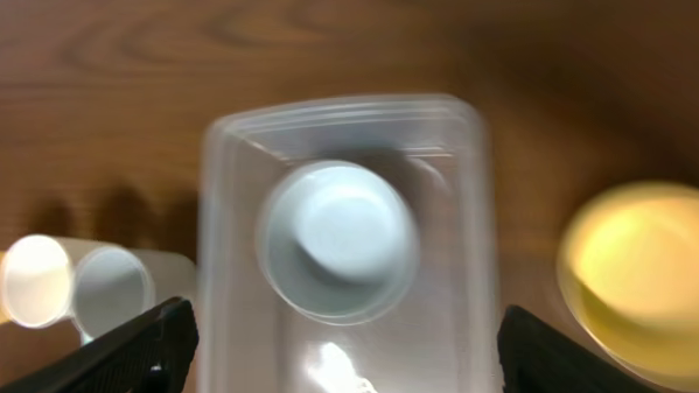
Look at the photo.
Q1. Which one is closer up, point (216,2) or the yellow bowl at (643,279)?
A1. the yellow bowl at (643,279)

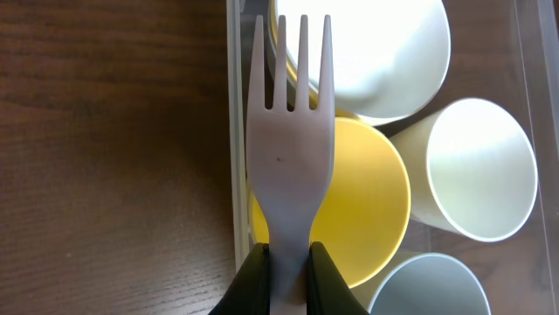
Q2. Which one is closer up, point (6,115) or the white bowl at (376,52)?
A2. point (6,115)

